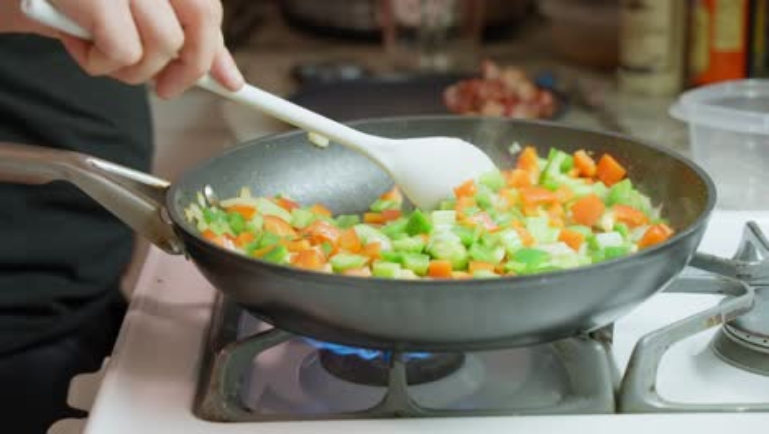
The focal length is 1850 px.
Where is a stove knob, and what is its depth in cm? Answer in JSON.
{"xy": [86, 388], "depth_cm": 102.9}
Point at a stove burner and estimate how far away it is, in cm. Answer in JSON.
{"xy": [382, 367], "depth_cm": 99.9}
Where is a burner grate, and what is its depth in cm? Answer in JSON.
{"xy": [401, 398], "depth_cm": 92.4}
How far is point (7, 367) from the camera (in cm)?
128.6
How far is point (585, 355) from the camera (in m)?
0.940
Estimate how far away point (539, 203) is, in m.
1.068
